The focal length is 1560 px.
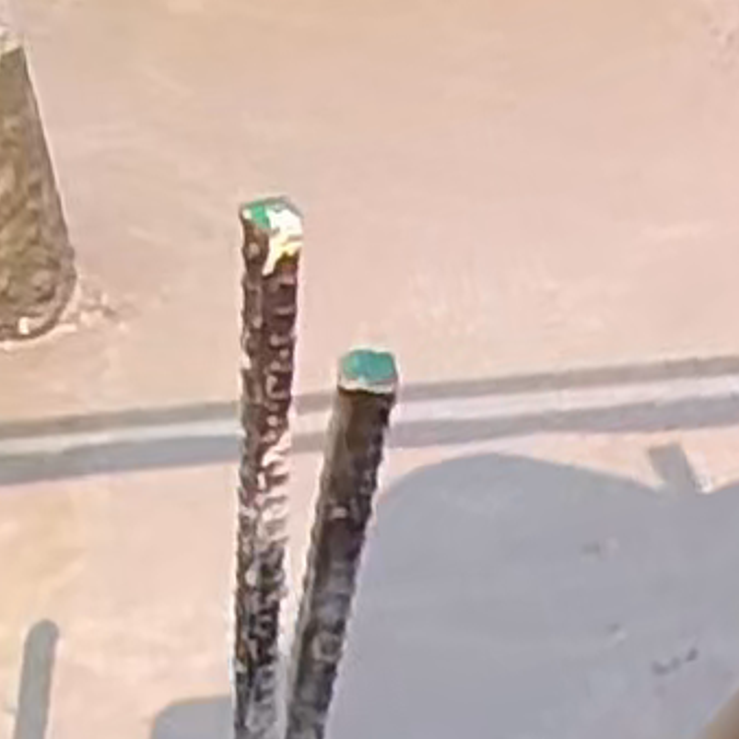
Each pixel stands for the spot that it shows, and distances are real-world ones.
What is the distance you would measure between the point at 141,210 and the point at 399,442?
0.211 m

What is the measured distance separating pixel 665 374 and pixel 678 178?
0.153 meters

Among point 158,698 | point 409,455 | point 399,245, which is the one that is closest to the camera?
point 158,698

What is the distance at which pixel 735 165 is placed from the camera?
2.932ft

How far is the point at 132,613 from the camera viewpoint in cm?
64.4

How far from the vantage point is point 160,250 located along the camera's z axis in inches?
31.25

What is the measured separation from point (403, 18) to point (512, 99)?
10.1 cm

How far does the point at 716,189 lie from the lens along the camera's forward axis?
0.874 meters

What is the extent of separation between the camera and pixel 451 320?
2.537 ft

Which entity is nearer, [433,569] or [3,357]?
[433,569]

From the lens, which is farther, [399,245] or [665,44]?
[665,44]

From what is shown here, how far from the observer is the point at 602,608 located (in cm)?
66.2

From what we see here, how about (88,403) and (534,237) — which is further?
(534,237)

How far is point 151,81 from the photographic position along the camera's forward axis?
89.1cm

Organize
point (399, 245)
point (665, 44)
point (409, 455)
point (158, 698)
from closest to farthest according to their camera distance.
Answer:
point (158, 698) < point (409, 455) < point (399, 245) < point (665, 44)

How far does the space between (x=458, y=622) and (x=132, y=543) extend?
143mm

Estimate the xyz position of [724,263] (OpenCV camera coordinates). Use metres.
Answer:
(0.187, -0.056, 0.827)

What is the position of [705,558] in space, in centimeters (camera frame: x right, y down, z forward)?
(14.8, 8.3, 68.9)

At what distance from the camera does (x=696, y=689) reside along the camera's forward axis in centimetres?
63.0

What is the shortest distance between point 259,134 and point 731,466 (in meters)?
0.326

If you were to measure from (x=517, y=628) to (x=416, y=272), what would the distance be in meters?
0.215

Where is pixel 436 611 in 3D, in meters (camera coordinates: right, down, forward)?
(0.028, 0.100, 0.649)

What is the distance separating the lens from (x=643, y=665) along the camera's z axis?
2.095 ft
